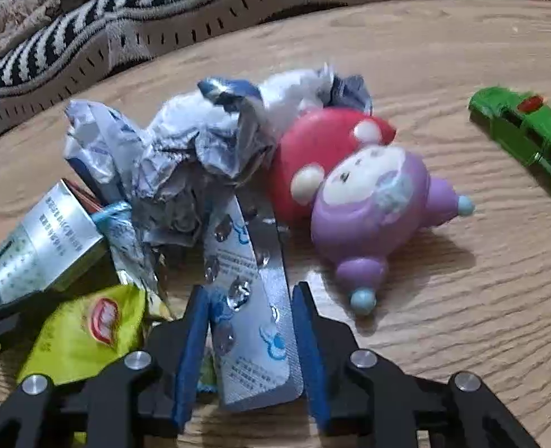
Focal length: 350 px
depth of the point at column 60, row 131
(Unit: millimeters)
303 mm
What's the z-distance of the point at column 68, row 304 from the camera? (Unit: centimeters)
11.5 cm
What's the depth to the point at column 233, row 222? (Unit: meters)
0.132 m
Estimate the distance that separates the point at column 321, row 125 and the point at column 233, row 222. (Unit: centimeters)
5.2 cm
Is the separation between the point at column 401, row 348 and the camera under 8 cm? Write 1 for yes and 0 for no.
0
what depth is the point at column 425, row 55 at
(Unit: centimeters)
22.2 cm
